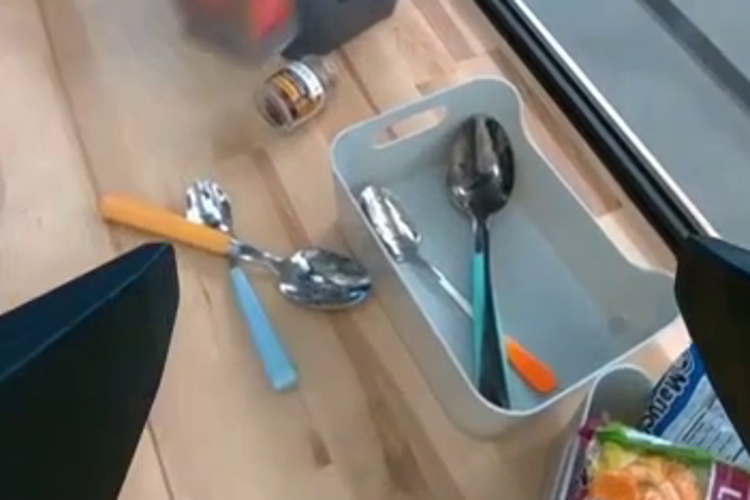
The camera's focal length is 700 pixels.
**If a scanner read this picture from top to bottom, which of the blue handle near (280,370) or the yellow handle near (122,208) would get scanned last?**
the blue handle

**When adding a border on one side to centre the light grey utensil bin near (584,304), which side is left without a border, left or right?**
left

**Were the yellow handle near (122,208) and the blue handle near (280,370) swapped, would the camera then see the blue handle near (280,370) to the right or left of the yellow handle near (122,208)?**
left

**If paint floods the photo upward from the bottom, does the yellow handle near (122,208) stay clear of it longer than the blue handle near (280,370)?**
yes

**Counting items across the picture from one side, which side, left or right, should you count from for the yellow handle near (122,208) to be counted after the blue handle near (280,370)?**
right

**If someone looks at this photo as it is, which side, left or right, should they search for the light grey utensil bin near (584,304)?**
right

